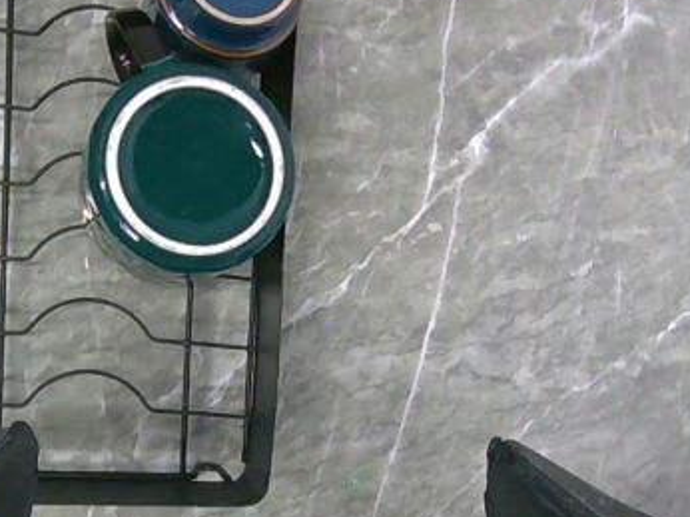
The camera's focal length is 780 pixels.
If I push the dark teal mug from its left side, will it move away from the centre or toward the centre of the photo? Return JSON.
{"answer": "toward the centre"}
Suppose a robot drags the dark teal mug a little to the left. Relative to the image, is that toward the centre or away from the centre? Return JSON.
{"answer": "away from the centre"}
